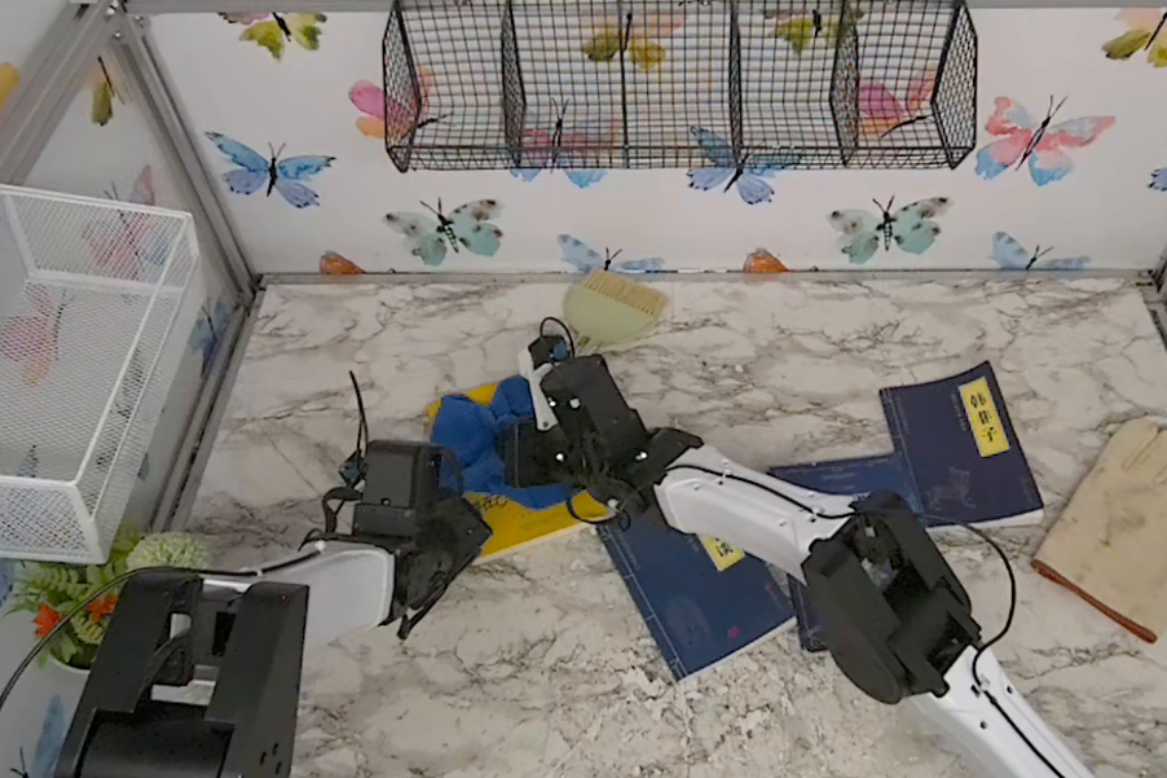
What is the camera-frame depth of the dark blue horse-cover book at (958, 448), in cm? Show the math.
Physical size ≈ 12.6 cm
Opposite edges: (902, 466), (1013, 429)
Size in pixels = √((1013 − 902)² + (466 − 429)²) = 117 px
Focal length ≈ 980 px
Depth = focal length × physical size / size in pixels = 980 × 12.6 / 117 = 105.5 cm
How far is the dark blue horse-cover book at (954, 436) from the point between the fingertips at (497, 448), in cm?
49.7
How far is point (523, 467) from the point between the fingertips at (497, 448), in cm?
10.6
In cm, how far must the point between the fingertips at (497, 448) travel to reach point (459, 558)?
18.5
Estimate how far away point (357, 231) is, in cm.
123.4
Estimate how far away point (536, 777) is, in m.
0.853
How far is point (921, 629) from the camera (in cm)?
68.4
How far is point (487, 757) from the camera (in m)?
0.865
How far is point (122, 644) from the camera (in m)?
0.490
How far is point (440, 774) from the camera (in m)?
0.854
